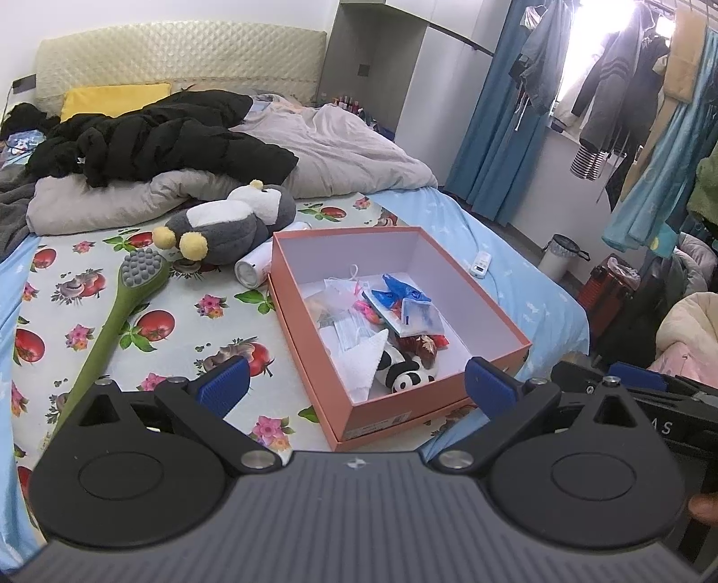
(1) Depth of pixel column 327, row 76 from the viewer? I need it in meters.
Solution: About 1.966m
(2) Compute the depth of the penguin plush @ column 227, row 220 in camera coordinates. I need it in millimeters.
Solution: About 574mm
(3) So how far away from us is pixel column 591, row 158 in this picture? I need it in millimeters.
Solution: About 1377mm
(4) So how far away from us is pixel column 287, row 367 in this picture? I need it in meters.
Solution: About 0.488m
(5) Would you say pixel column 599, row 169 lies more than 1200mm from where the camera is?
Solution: Yes
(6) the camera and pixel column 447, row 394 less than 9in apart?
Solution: No
